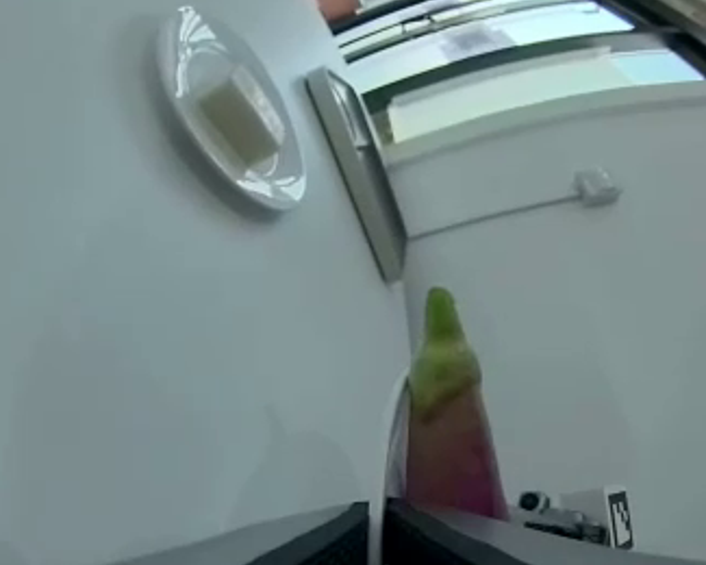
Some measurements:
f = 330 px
Point [281, 405] is how far from the camera?

Estimated at 18.1 cm.

So how far is point [550, 142] from point [198, 168]?

That's roughly 96.9 cm.

Please identify which of point [198, 168] and point [550, 142] is nearest the camera.

I'd say point [198, 168].

Let me know the depth of point [342, 563].

Depth: 6.7 cm.

